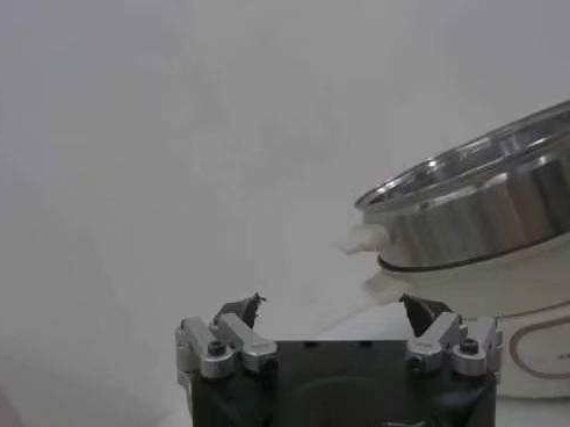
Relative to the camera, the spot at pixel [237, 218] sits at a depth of 28.2 in.
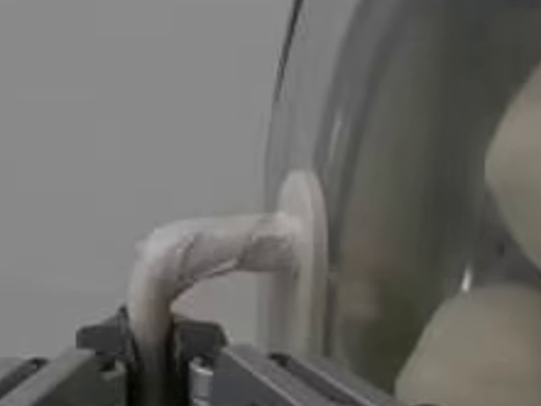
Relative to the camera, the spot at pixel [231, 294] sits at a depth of 21.0 in.
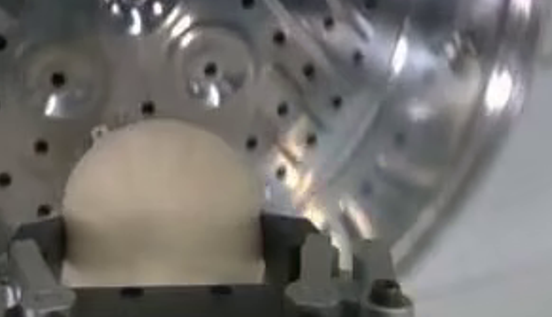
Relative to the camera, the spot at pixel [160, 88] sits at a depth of 11.4 in.
